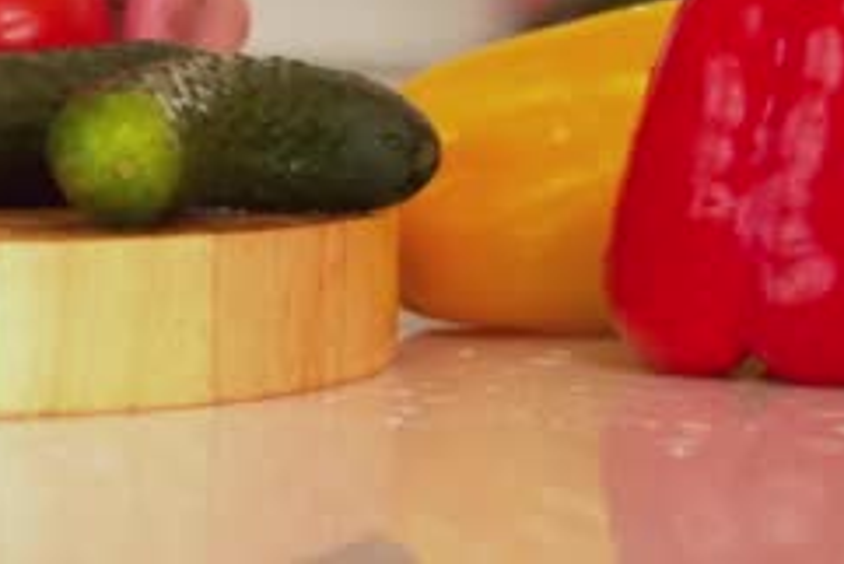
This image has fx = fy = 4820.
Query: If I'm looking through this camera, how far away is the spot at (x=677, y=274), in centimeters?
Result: 112.6 centimeters
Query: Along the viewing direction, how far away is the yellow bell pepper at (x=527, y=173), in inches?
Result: 47.4 inches
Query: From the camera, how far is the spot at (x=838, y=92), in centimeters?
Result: 112.7 centimeters
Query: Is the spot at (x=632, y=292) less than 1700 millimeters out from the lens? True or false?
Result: true
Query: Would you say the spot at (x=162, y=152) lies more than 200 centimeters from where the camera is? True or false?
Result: false
